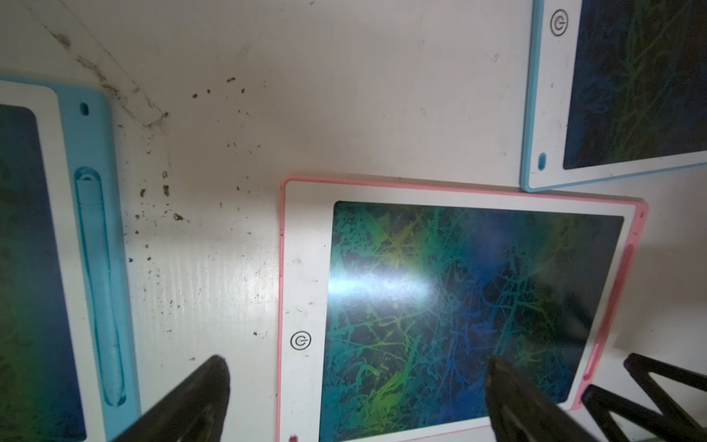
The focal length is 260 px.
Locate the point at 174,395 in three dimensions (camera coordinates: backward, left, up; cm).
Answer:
(-7.5, 5.1, -4.6)

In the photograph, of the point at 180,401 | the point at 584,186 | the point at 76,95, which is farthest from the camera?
the point at 584,186

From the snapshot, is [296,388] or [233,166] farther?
[296,388]

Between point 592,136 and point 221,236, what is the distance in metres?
0.255

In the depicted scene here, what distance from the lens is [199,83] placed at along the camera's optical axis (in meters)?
0.127

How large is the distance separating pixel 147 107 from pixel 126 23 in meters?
0.032

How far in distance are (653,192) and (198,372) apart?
33.3 centimetres

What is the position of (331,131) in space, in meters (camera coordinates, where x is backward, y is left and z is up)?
(-0.146, 0.012, 0.046)

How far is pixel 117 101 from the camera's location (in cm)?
12.1

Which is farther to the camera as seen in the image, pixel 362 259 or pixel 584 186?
pixel 584 186

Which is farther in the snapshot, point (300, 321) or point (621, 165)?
point (621, 165)

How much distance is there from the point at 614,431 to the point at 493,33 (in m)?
0.254

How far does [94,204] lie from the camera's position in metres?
0.126

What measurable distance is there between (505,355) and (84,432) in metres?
0.289

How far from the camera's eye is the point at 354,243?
0.163 m

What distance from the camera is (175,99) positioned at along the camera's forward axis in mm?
126

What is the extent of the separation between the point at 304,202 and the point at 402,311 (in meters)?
0.099

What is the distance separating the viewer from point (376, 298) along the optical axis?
0.578 ft

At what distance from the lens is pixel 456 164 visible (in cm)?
16.9

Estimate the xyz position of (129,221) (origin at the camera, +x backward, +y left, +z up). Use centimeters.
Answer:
(-13.4, 11.3, 0.0)

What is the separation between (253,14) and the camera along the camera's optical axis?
0.413 feet

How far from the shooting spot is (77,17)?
0.111 m

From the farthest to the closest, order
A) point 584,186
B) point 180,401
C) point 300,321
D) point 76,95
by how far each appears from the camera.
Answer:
1. point 584,186
2. point 300,321
3. point 76,95
4. point 180,401
